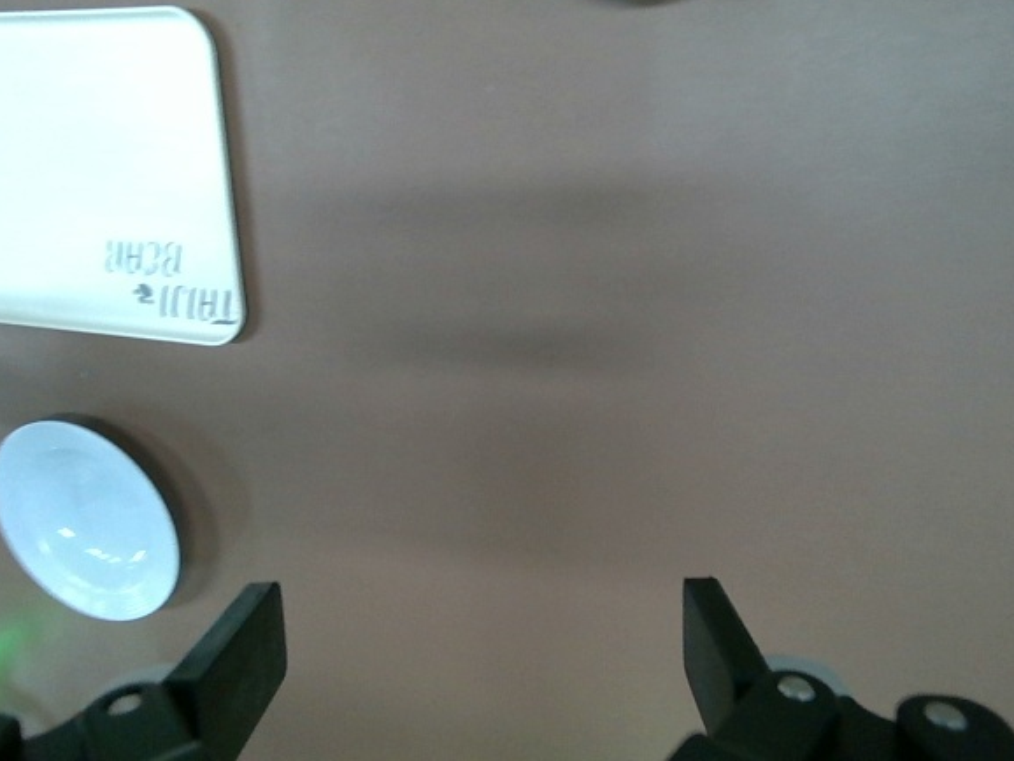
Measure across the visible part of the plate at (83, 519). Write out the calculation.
Physical span ~ 22.2 cm
Edge pixels: (4, 440), (165, 602)
Span in the image = sqrt((165 - 4)**2 + (602 - 440)**2) = 228 px
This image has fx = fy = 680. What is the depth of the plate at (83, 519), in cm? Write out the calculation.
Depth = focal length * physical span / span in the image = 680 * 22.2 / 228 = 66.2 cm
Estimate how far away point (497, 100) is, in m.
0.47
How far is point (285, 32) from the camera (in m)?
0.50
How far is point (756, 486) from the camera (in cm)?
49.8
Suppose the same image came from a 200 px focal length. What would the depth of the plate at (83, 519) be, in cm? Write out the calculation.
Depth = focal length * physical span / span in the image = 200 * 22.2 / 228 = 19.5 cm
